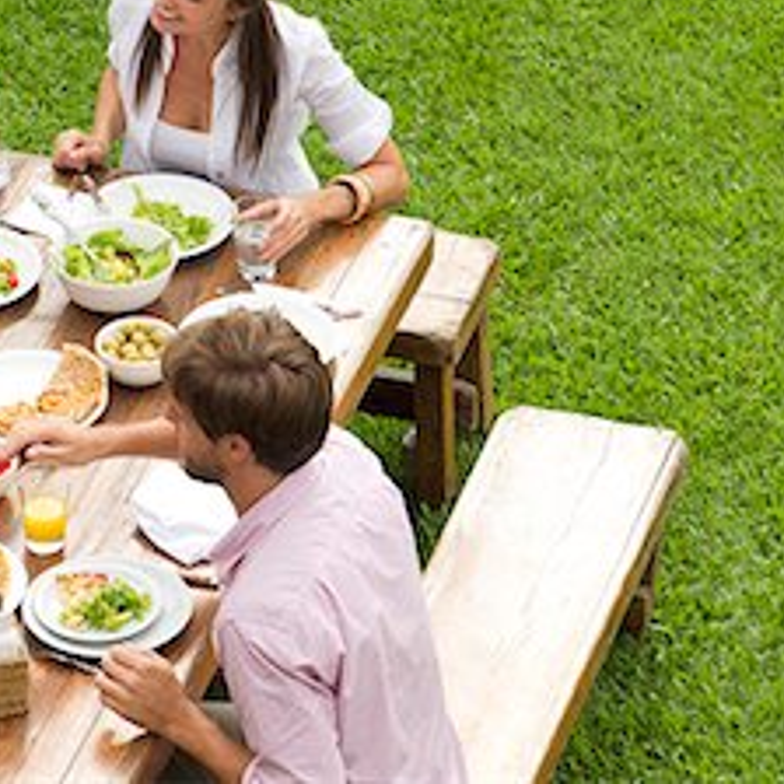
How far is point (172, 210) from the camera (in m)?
6.094
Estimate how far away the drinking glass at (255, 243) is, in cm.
572.7
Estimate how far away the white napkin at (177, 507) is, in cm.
502.3
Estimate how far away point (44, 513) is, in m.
4.965
